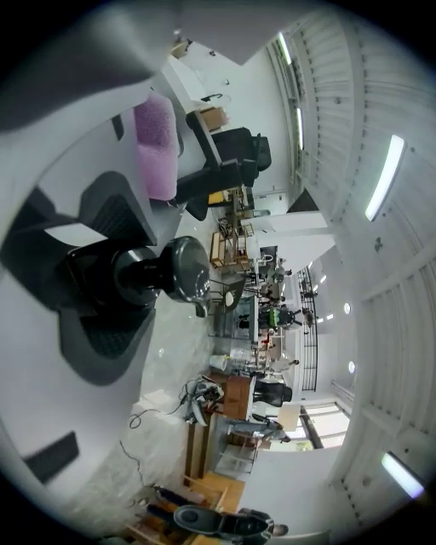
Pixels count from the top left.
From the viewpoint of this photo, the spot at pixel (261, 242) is 9 ft away.
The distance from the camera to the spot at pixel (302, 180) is 11 ft.
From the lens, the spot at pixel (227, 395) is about 5 ft away.
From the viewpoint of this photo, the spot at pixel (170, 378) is 4 ft away.
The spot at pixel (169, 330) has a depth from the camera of 4 ft.
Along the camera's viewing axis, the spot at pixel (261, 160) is 3 ft out.
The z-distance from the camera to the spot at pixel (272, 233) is 9 ft.
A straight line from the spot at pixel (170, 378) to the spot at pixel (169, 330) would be 2 ft long.
